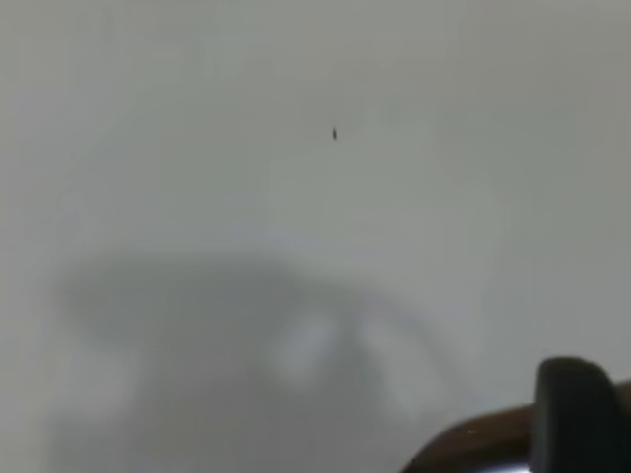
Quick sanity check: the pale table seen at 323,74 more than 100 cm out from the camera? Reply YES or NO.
NO.
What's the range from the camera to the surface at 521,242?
Roughly 46.2 cm.
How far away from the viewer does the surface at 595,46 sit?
Roughly 46.6 cm.
